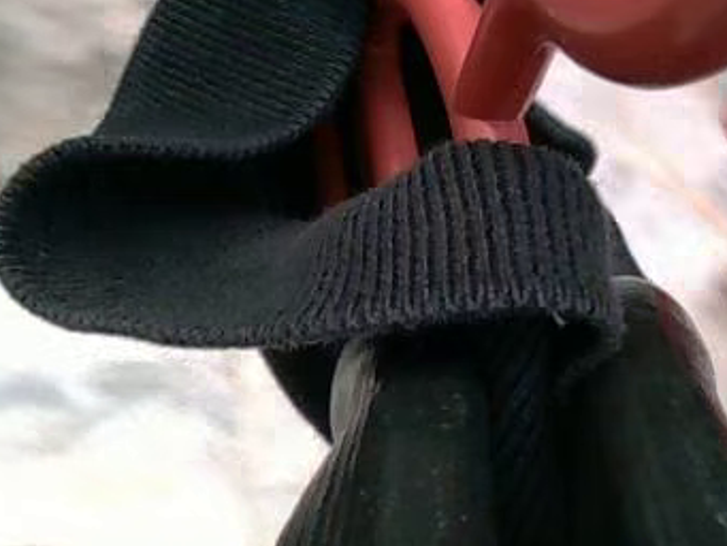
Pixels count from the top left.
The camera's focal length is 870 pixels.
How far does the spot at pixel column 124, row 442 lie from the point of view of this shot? From where the picture was taken, the spot at pixel column 124, row 442 is about 80.0 cm away.
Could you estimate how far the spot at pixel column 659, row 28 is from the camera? The estimated depth of the spot at pixel column 659, row 28 from the camera is 6.2 cm.
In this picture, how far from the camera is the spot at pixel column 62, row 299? From the look of it, the spot at pixel column 62, row 299 is 10.1 cm from the camera.
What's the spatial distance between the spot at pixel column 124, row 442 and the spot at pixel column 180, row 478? The 3D distance between the spot at pixel column 124, row 442 and the spot at pixel column 180, row 478 comes to 6.3 cm.
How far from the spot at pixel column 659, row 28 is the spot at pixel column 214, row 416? The spot at pixel column 214, row 416 and the spot at pixel column 659, row 28 are 77.6 cm apart.
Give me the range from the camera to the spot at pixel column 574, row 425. The photo places the spot at pixel column 574, row 425 at a depth of 6.6 cm.
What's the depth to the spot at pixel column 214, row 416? From the viewpoint of this photo, the spot at pixel column 214, row 416 is 80.7 cm away.
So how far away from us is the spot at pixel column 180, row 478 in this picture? The camera sees the spot at pixel column 180, row 478 at a depth of 78.2 cm.
